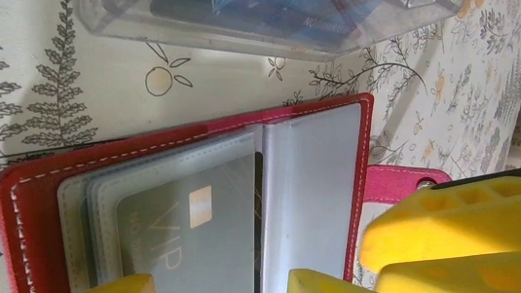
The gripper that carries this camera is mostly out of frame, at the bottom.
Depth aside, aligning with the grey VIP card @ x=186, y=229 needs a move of 1.0 cm to the left and 0.6 cm up.
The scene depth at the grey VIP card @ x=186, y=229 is 10.6 cm.
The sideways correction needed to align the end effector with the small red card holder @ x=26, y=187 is 4.1 cm to the left.
